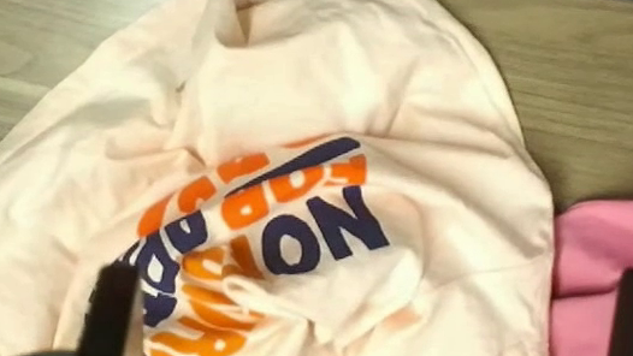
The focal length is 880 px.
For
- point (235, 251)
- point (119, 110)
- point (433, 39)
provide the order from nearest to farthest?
1. point (235, 251)
2. point (433, 39)
3. point (119, 110)

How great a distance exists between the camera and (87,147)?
1.584ft

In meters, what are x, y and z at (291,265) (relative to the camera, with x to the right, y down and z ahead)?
(-0.012, 0.042, 0.421)

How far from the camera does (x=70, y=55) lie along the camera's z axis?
19.88 inches

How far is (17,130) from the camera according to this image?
512mm

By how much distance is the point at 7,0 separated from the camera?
0.504 meters

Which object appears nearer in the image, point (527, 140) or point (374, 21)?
point (374, 21)

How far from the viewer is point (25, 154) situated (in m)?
0.498

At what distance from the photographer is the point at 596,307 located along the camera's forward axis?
0.462 meters

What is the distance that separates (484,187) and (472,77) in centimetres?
5.9

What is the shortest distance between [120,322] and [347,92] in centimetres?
33.6

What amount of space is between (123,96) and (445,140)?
180 mm

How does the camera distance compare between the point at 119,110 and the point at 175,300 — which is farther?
the point at 119,110

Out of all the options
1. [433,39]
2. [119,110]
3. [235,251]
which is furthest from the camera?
[119,110]

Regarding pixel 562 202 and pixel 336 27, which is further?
pixel 562 202

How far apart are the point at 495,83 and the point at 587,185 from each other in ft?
0.239

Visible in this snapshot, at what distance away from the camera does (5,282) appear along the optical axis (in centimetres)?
50.9

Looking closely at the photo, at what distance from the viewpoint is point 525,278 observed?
0.452 meters

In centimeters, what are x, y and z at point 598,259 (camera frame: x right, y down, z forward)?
(14.2, 4.2, 47.1)

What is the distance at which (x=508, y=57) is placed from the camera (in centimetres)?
47.6

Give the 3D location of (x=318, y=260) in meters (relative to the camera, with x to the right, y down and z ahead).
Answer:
(0.000, 0.039, 0.415)

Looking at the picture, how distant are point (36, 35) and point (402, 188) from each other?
9.24 inches

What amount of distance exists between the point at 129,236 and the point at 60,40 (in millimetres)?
123
